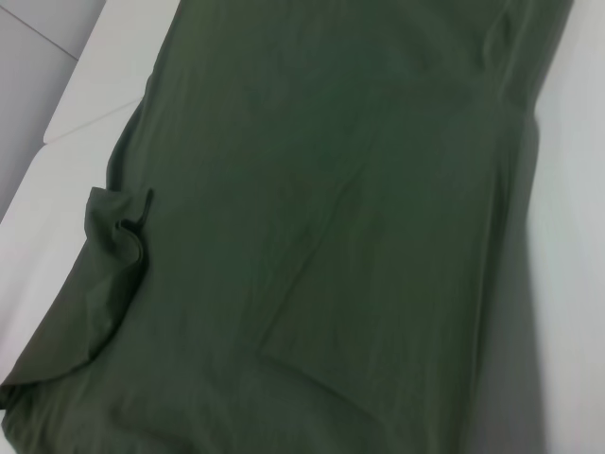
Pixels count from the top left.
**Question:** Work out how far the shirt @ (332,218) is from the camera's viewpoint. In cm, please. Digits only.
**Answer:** 35.4

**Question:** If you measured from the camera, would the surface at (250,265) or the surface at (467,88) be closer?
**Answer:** surface at (467,88)

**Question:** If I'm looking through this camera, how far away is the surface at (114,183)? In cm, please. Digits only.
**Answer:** 61.8

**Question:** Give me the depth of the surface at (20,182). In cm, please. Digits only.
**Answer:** 93.0

